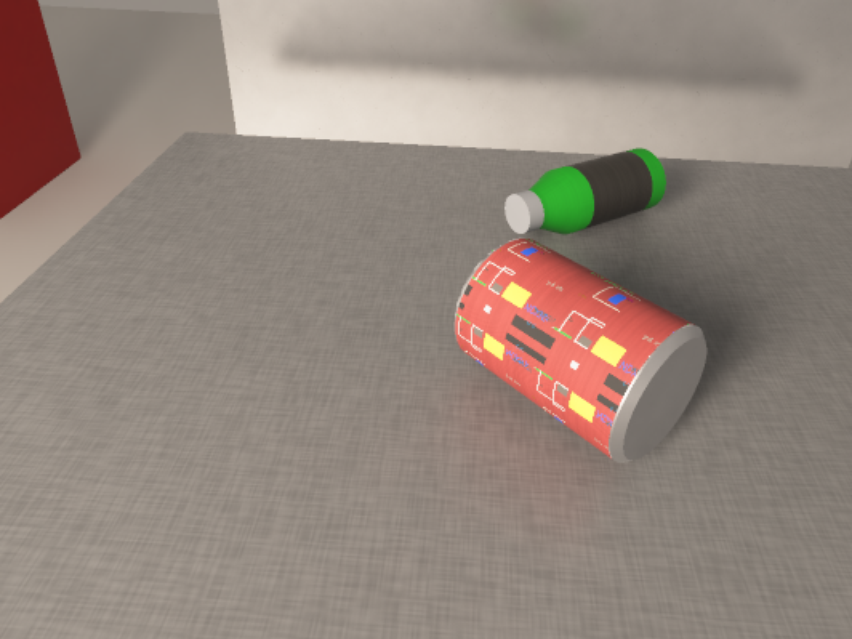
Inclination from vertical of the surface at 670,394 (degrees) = 0
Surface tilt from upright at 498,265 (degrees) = 64
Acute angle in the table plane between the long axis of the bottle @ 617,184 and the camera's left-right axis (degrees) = 31
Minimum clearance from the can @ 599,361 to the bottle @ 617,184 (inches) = 3.4
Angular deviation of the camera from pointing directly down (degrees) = 53
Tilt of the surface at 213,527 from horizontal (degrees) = 0
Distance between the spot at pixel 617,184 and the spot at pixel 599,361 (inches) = 9.4
